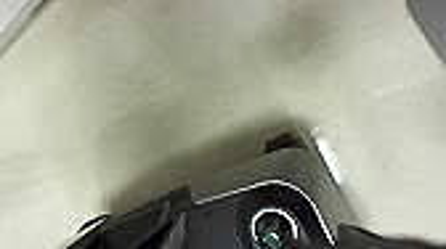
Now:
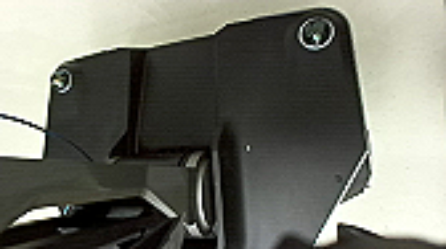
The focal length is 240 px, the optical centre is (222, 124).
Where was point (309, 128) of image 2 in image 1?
out of view
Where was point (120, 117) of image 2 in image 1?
out of view
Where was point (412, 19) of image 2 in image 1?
[363, 19]
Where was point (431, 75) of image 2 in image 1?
[413, 77]
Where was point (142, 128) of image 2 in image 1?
out of view
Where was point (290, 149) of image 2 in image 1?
out of view
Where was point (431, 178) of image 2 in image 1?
out of view
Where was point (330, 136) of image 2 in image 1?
out of view
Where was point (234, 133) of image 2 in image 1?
out of view
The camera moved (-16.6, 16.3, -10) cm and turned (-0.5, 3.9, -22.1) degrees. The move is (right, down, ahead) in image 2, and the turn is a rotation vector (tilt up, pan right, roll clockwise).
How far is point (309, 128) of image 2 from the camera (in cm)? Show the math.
Same point in image 1: out of view, so can't triangulate
Estimated depth ≈ 38.3 cm
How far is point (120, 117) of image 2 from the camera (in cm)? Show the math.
Same point in image 1: out of view, so can't triangulate
Estimated depth ≈ 48.3 cm
